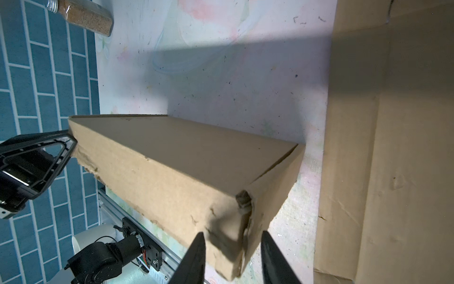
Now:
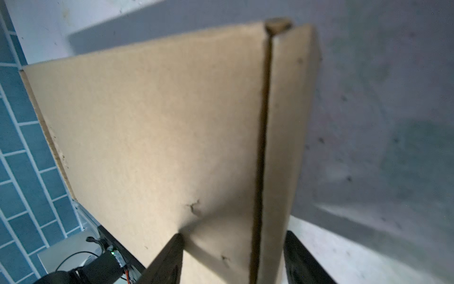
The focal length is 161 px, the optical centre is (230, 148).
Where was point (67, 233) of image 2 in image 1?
[88, 227]
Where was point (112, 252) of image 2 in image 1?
[135, 235]
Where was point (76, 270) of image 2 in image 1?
[109, 244]
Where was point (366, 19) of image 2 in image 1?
[268, 126]
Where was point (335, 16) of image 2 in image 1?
[261, 123]
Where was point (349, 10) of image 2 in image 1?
[264, 123]
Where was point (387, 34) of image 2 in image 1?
[273, 131]
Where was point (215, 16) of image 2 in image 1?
[226, 113]
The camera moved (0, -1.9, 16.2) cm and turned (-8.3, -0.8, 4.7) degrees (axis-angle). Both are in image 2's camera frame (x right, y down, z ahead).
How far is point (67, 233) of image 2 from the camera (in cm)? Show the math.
Match in image 1: (88, 227)
Lens distortion: small, but non-square pixels can throw off triangulation
Estimated depth ≈ 53.1 cm
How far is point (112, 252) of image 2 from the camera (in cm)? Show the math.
Match in image 1: (135, 235)
Lens distortion: small, but non-square pixels can throw off triangulation
Estimated depth ≈ 35.7 cm
